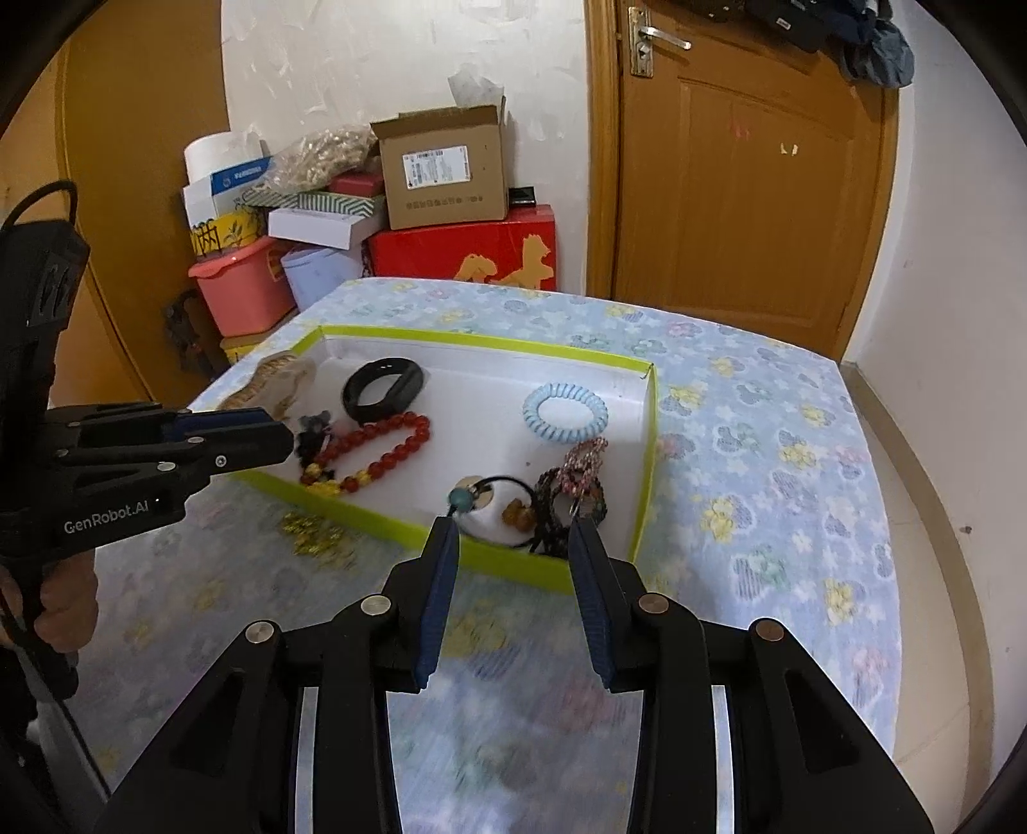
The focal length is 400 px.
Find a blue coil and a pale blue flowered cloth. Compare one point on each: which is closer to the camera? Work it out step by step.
Blue coil: pixel (551, 432), depth ≈ 24.1 cm
Pale blue flowered cloth: pixel (764, 519), depth ≈ 18.8 cm
Depths: 18.8 < 24.1
Closer to the camera: pale blue flowered cloth
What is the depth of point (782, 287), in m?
0.857
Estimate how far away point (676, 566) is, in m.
0.176
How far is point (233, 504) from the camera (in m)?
0.213
